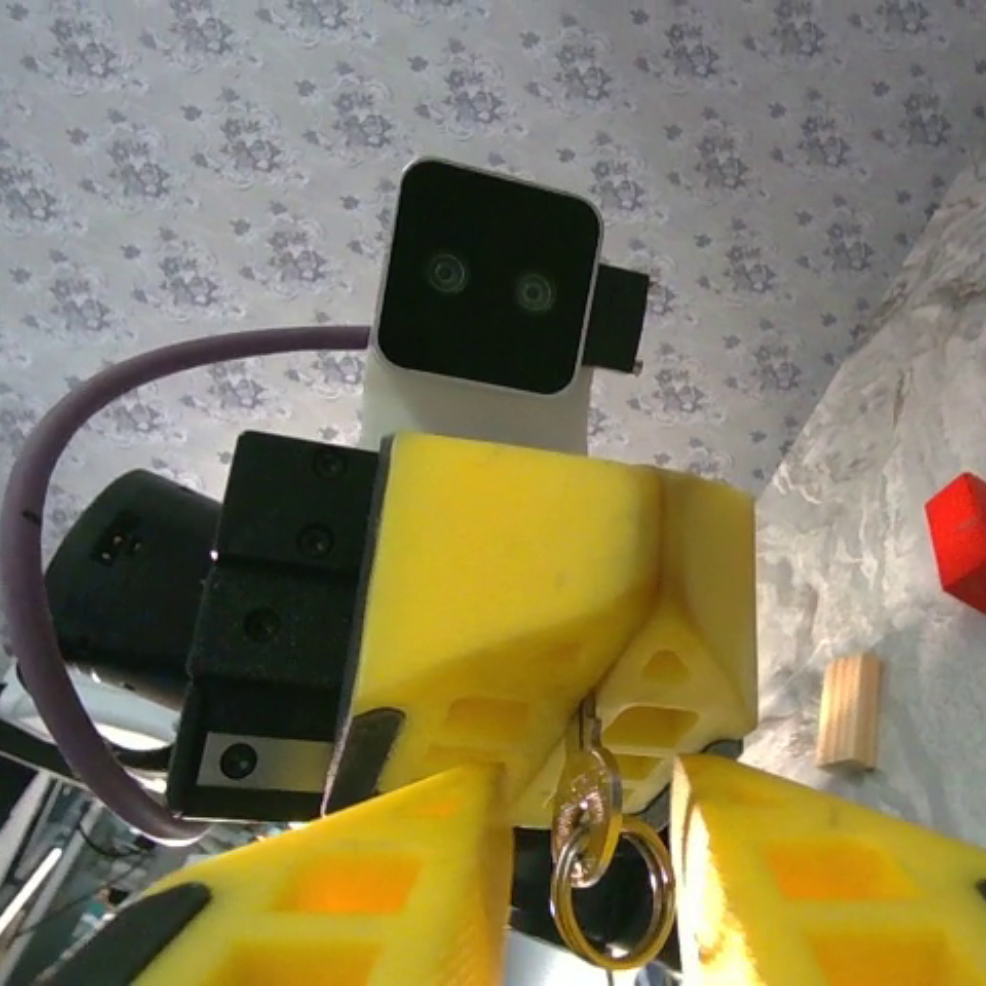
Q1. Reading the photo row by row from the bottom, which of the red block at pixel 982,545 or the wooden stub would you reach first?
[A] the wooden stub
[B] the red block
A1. [A] the wooden stub

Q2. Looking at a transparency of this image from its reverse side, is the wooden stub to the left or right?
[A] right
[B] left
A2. [B] left

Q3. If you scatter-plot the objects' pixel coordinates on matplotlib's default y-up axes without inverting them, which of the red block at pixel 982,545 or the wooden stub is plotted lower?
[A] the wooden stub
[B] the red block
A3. [B] the red block

